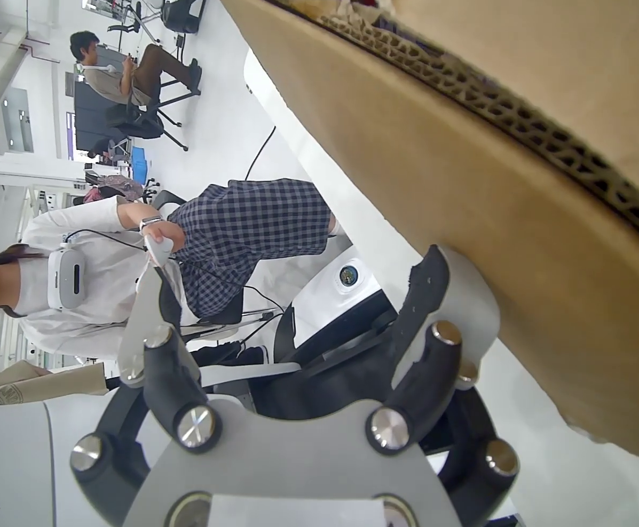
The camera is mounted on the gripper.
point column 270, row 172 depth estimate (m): 1.40
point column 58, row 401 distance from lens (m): 0.22
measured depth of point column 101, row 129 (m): 2.90
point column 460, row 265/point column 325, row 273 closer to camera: point column 460, row 265
